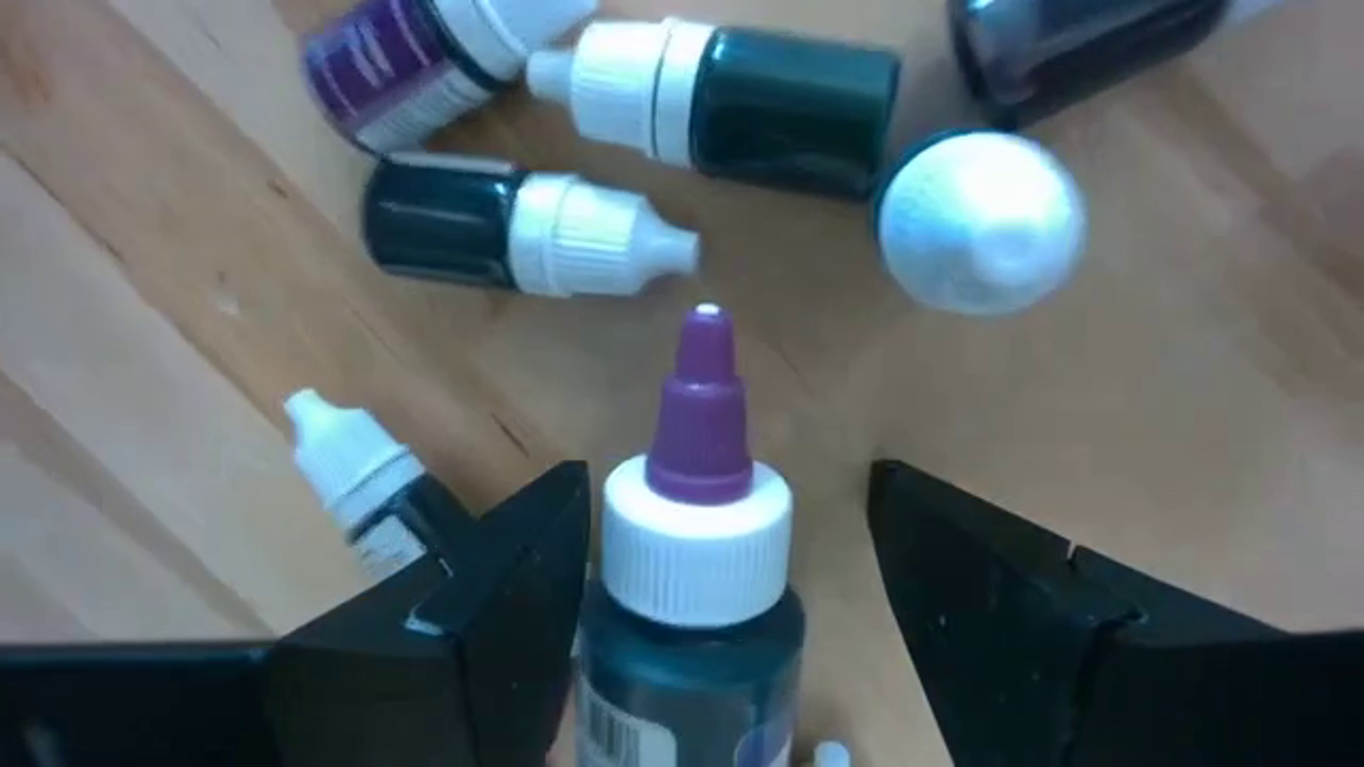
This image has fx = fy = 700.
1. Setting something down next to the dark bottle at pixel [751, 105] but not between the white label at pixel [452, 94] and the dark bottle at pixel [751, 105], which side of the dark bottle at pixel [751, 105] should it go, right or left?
right
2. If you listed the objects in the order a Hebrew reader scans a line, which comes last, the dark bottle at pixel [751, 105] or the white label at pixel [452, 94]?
the white label
